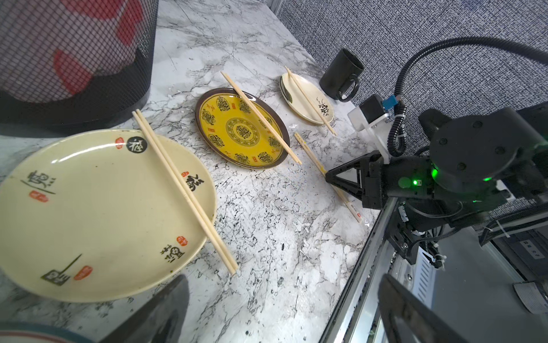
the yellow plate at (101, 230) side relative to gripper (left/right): left
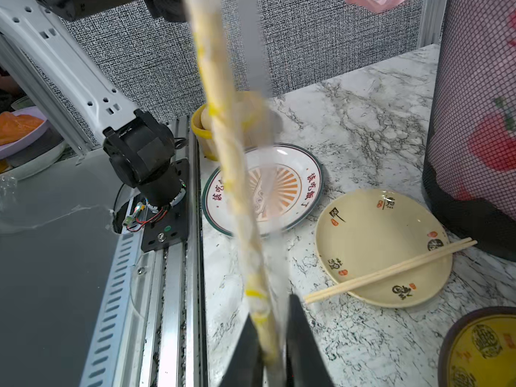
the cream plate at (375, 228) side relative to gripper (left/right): right
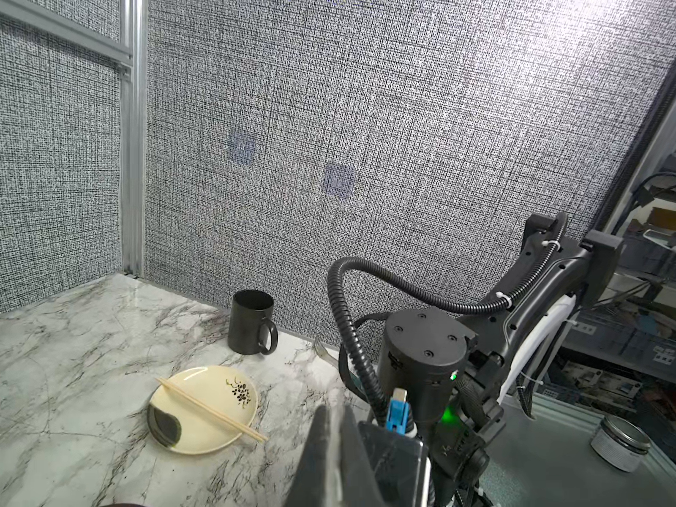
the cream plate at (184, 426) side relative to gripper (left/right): left
